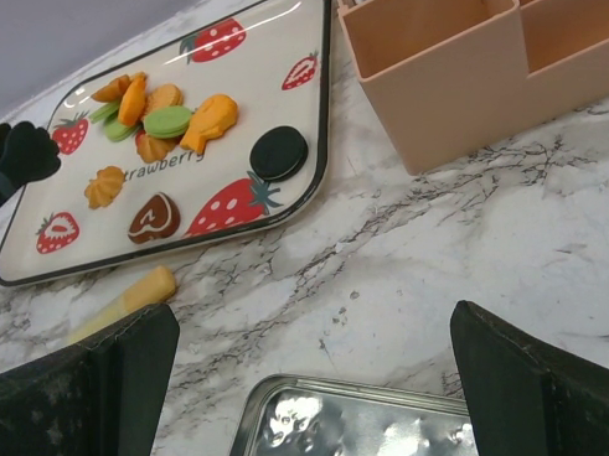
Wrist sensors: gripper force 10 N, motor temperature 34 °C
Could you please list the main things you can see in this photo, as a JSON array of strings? ["white tray with printed fruit", "orange toy food pieces", "green toy slices", "black round object", "brown steak-shaped toy", "pale yellow stick-like object", "tan open-topped container", "silver metal tray", "dark gripper fingers", "countertop"]
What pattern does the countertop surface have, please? White marble with grey veins
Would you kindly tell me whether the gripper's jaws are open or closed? The gripper's jaws are open.
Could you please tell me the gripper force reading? 10 N
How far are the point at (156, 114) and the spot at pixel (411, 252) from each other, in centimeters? The vector from the point at (156, 114) to the spot at pixel (411, 252) has a length of 28.8 cm.
